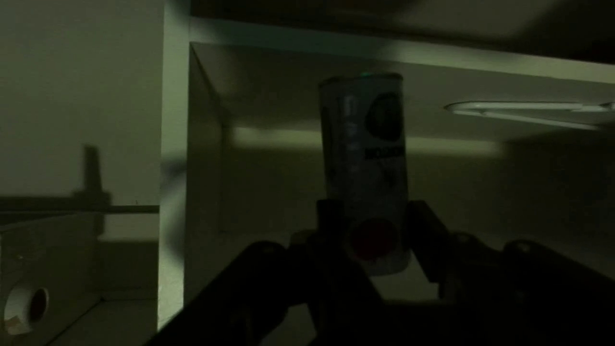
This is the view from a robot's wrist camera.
Input: i need the depth for the dim grey can near (361, 143)
Options: 0.016 m | 0.073 m | 0.155 m | 0.035 m
Output: 0.155 m
Input: What depth does the camera see the upright panel near (174, 143) at?
Options: 0.186 m | 0.092 m | 0.748 m | 0.373 m
Output: 0.186 m
Input: The point at (470, 162) or the point at (114, 142): which one is nearer the camera?
Options: the point at (114, 142) | the point at (470, 162)
Output: the point at (114, 142)
